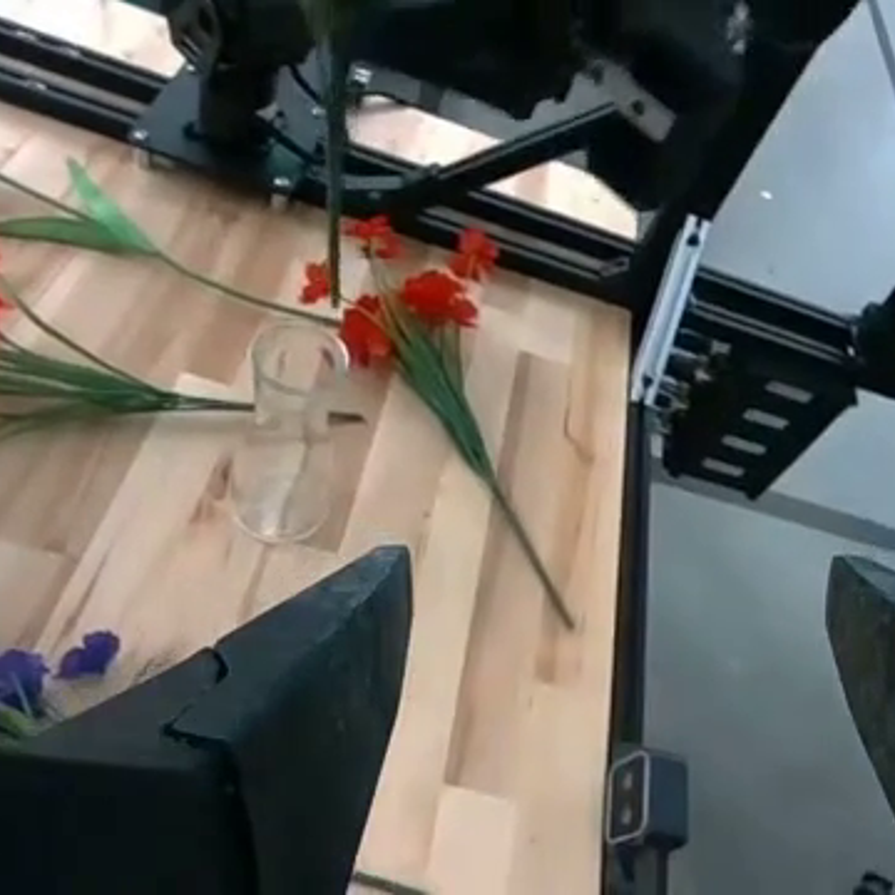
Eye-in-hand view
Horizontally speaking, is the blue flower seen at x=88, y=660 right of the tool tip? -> No
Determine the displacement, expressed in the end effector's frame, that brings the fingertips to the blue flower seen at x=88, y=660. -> Left: 0.249 m, down: 0.180 m and forward: 0.246 m
